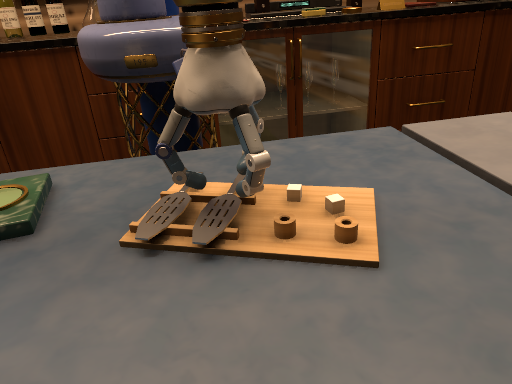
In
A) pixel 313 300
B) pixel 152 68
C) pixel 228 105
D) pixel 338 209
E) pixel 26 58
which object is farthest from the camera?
pixel 26 58

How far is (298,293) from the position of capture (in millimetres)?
328

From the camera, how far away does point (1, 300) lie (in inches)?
13.64

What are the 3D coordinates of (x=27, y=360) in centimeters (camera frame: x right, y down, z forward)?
(-16.6, 12.2, 28.4)

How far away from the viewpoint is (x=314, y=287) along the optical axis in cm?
33.3

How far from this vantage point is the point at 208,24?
34.1cm

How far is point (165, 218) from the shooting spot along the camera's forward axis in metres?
0.418

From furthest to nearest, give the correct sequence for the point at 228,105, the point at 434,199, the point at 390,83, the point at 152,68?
the point at 390,83 → the point at 152,68 → the point at 434,199 → the point at 228,105

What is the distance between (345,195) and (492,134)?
0.343 m

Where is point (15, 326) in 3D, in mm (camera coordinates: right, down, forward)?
(-194, 109, 316)

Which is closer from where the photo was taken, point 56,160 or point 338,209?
point 338,209

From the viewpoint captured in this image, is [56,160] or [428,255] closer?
[428,255]

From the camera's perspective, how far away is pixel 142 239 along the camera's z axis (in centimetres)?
38.6

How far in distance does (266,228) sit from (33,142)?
64.43 inches

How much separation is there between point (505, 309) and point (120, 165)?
21.26 inches

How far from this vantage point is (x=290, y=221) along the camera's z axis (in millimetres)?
383

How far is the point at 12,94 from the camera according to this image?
160.4cm

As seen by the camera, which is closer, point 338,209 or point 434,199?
point 338,209

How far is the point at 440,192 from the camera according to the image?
0.471 m

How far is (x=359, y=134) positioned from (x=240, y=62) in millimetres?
377

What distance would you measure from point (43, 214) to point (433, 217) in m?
0.463

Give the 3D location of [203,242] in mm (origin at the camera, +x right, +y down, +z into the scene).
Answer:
(-50, 48, 371)
